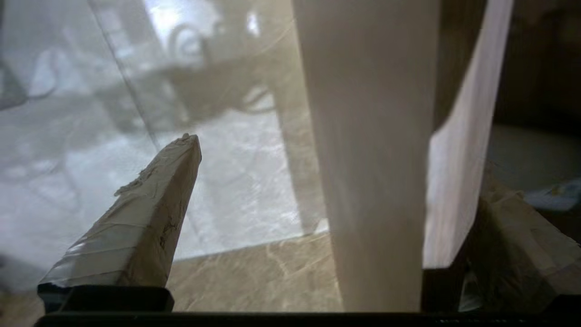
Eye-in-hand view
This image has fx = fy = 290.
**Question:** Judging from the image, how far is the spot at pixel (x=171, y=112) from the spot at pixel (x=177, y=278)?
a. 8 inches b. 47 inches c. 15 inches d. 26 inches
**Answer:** c

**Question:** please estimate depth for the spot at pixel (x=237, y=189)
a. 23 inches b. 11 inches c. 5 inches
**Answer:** a

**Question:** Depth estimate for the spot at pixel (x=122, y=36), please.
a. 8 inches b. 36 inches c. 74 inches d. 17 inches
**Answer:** d

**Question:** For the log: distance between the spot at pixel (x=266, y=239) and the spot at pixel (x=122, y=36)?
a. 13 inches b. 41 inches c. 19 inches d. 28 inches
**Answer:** c

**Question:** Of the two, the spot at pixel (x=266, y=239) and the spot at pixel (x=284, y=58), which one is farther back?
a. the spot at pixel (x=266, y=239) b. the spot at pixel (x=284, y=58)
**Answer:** a

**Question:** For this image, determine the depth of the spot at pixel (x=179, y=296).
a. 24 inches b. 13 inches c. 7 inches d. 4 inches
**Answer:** a

